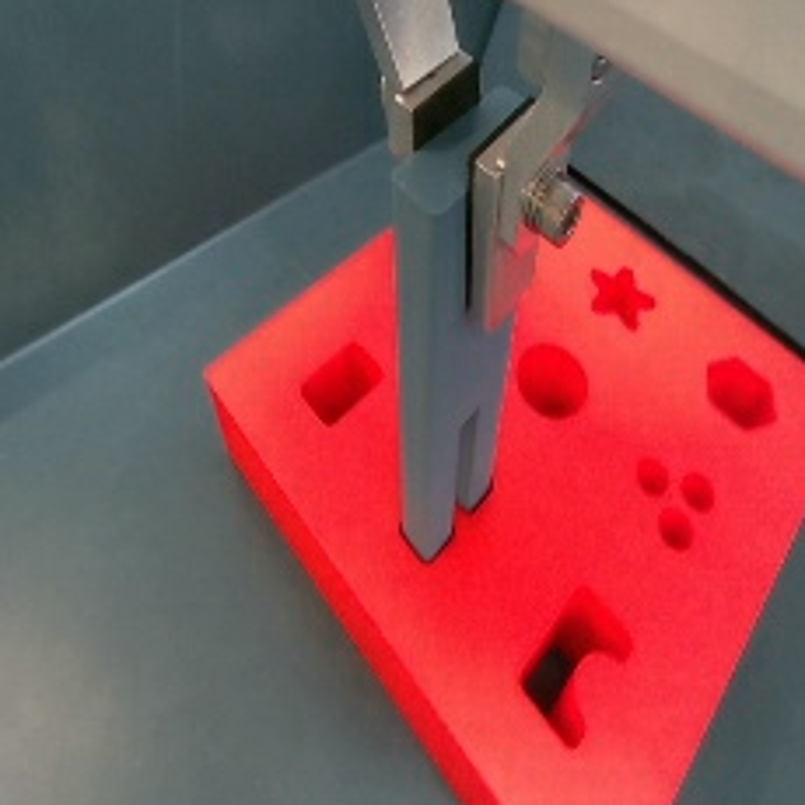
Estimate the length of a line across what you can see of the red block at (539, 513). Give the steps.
Physical span ≈ 23.8 cm
Edges: (361, 647), (770, 341)
Span in pixels = sqrt((770 - 361)^2 + (647 - 341)^2) = 511 px
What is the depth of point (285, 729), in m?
0.228
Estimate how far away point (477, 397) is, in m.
0.178
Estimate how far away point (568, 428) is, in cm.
25.2
